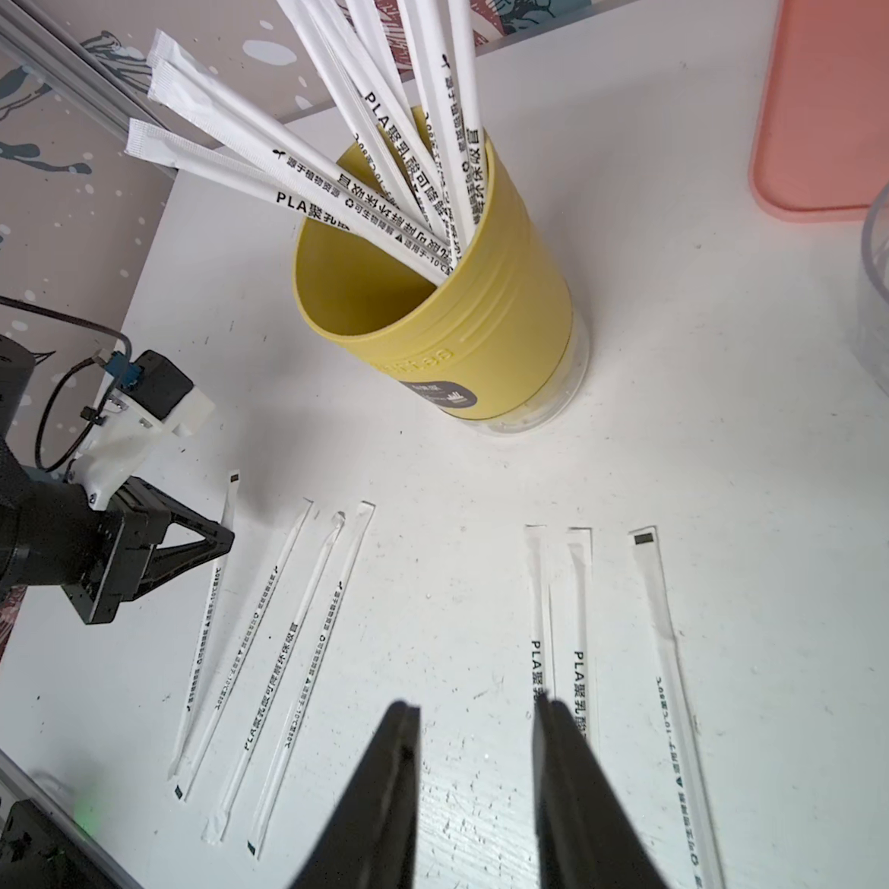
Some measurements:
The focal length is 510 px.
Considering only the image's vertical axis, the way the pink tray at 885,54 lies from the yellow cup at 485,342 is up.
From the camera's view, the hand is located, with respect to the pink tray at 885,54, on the left.
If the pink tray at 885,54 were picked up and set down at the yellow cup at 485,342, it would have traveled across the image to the left.
